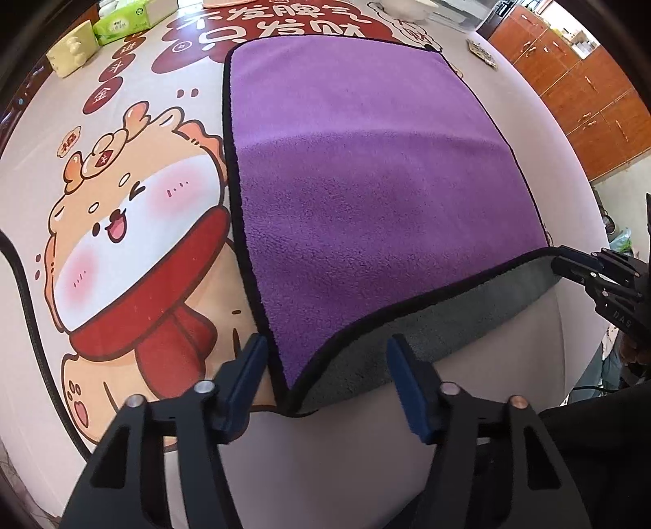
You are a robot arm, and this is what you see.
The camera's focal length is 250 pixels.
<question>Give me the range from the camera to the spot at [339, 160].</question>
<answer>15.2 cm</answer>
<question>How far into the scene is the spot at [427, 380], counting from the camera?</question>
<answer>8.0 cm</answer>
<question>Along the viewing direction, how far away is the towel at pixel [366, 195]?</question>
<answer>15.1 cm</answer>
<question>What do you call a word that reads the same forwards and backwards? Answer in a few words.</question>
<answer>A palindrome</answer>
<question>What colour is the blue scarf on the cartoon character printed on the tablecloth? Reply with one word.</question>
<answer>Red</answer>
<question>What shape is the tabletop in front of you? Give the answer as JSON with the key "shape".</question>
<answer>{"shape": "round"}</answer>
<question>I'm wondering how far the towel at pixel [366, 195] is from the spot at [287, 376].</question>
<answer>11.6 cm</answer>
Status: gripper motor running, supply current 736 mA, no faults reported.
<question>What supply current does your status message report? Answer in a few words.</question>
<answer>736 mA</answer>
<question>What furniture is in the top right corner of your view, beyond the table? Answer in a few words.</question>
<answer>Wooden cabinets with drawers</answer>
